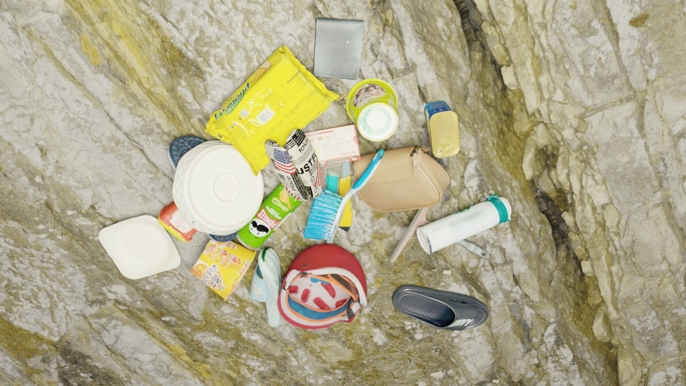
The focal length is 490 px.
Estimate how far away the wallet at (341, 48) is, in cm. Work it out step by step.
Edge pixels: (338, 19), (338, 78)
Physical size across the view ≈ 12.1 cm
Size in pixels = 78 - 19 = 59 px
Depth = focal length * physical size / size in pixels = 490 * 12.1 / 59 = 100.5 cm
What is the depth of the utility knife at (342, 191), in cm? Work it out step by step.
Edge pixels: (344, 162), (346, 231)
Physical size across the view ≈ 16.2 cm
Size in pixels = sqrt((346 - 344)^2 + (231 - 162)^2) = 69 px
Depth = focal length * physical size / size in pixels = 490 * 16.2 / 69 = 115.0 cm
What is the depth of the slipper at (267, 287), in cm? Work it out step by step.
Edge pixels: (270, 247), (269, 325)
Physical size across the view ≈ 19.7 cm
Size in pixels = sqrt((270 - 269)^2 + (325 - 247)^2) = 78 px
Depth = focal length * physical size / size in pixels = 490 * 19.7 / 78 = 123.8 cm
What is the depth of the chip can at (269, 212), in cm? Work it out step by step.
Edge pixels: (289, 193), (241, 244)
Physical size across the view ≈ 16.0 cm
Size in pixels = sqrt((289 - 241)^2 + (244 - 193)^2) = 70 px
Depth = focal length * physical size / size in pixels = 490 * 16.0 / 70 = 112.0 cm
